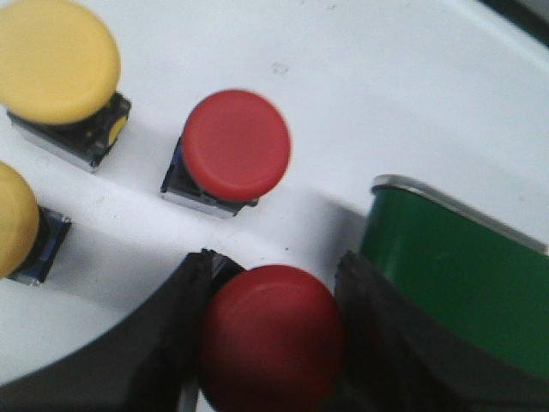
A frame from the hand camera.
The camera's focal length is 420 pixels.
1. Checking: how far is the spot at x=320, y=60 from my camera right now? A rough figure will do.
Estimated at 25 centimetres.
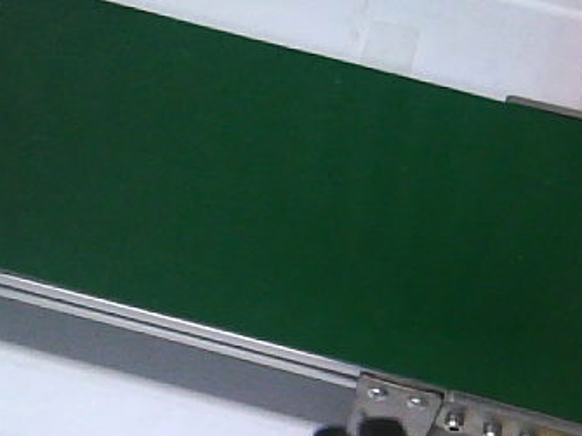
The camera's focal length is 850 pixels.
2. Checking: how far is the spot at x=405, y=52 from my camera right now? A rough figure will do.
Estimated at 50 centimetres.
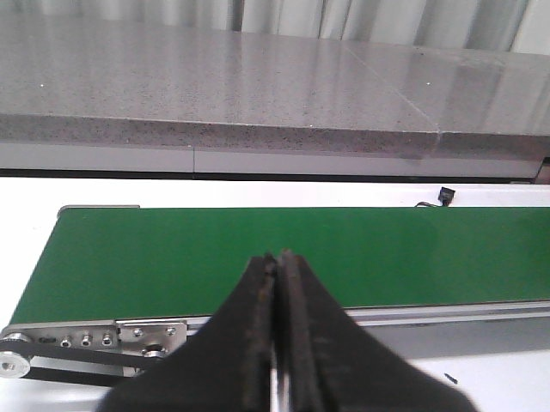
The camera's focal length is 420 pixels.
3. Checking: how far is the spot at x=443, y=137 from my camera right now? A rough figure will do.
Estimated at 66 centimetres.
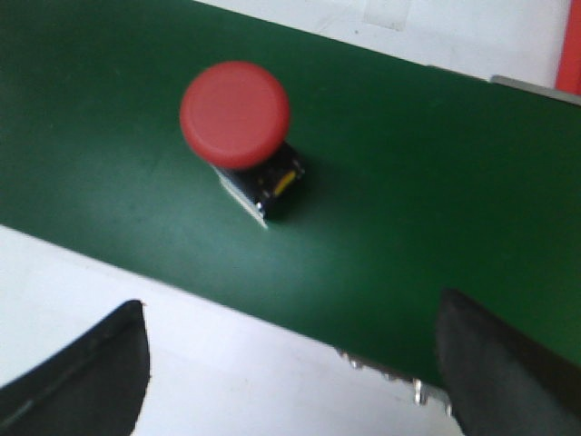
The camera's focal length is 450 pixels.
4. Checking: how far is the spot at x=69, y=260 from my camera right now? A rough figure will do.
Estimated at 29 centimetres.
